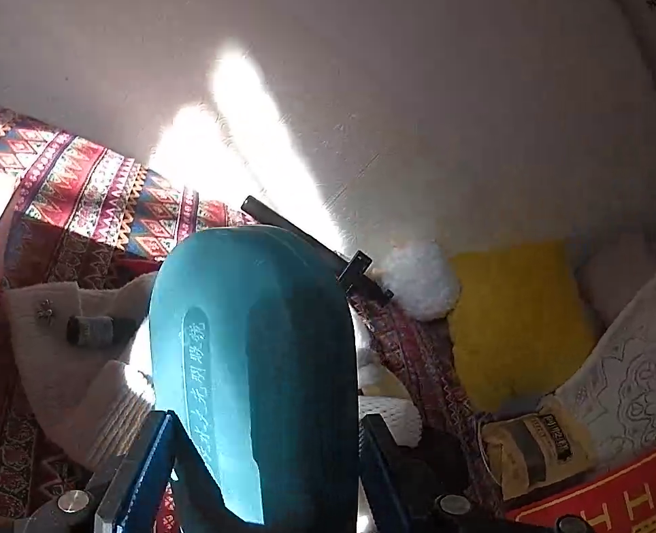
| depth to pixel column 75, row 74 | 19.9 in |
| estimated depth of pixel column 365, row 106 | 25.5 in |
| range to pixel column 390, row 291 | 32.1 in |
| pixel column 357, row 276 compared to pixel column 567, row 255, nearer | Pixel column 357, row 276 |
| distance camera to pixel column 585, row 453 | 28.1 in |
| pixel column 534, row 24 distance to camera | 23.0 in |
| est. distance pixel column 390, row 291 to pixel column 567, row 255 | 20.9 in |
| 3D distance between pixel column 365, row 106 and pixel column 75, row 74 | 18.0 in |
